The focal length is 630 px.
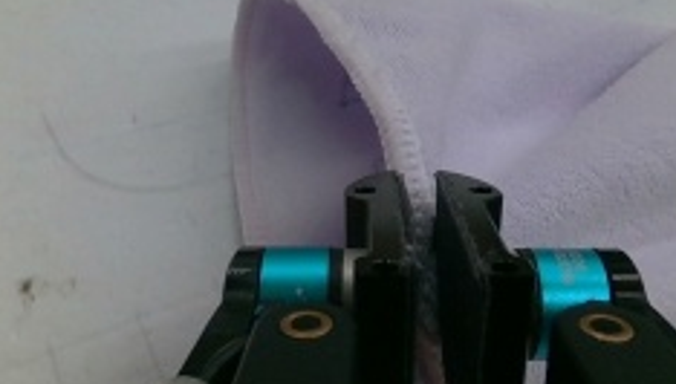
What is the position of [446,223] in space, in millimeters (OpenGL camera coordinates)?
(16, -5, -95)

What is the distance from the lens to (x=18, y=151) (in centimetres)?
17.1

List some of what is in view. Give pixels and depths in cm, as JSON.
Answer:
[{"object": "hem", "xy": [400, 145], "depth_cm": 10.9}]

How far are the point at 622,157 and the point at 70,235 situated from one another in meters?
0.145

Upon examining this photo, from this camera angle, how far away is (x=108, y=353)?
14.2 cm

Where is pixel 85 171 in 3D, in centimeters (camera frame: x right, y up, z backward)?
(-6.8, 0.5, -17.1)

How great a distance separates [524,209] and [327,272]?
3.61 inches

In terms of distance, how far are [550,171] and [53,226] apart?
129mm

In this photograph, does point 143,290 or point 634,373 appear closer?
point 634,373

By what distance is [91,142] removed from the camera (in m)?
0.178

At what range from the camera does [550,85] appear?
20.9cm

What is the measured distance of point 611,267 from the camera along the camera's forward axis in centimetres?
8.3

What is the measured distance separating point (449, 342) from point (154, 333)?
0.271 ft

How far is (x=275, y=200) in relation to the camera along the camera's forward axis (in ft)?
0.556

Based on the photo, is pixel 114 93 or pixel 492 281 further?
pixel 114 93

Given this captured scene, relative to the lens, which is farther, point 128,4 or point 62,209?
point 128,4

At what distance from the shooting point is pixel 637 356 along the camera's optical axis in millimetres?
65

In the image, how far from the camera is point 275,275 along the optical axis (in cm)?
8.5
